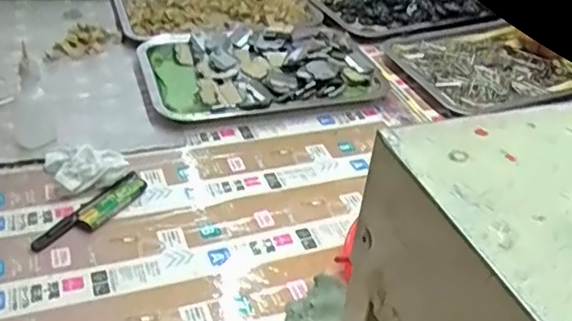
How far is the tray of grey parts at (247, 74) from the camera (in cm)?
81.0
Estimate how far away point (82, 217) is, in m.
0.57
